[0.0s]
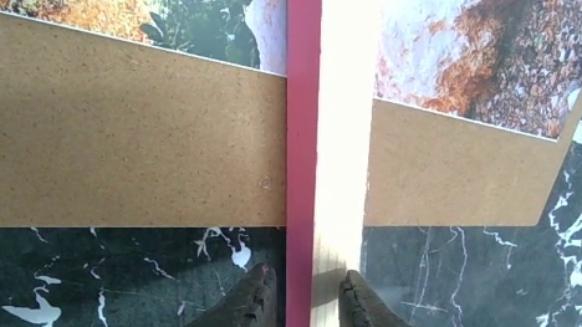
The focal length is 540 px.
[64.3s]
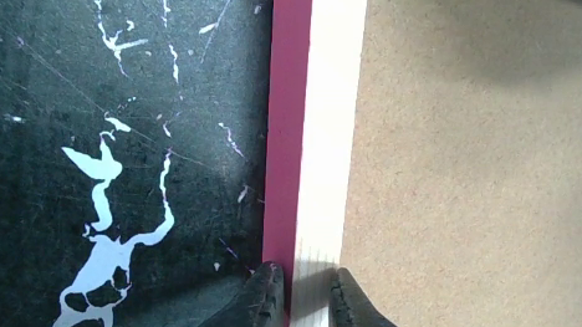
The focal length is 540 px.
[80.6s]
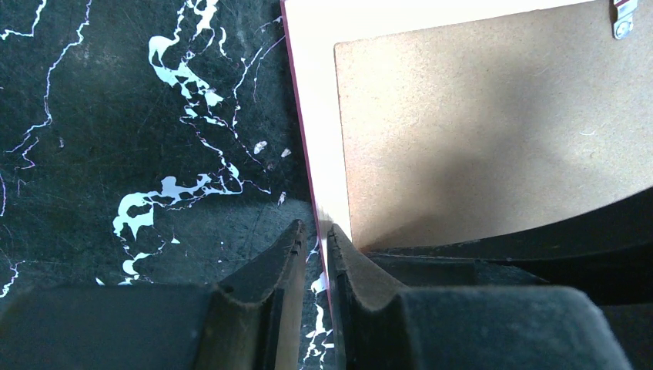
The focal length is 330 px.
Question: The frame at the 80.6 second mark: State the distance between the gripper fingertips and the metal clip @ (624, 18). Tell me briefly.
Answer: 157 mm, roughly.

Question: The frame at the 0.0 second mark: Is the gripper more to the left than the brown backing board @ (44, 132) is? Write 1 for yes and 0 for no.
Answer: 0

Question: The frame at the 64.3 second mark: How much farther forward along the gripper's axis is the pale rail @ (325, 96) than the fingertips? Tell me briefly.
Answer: Approx. 24 mm.

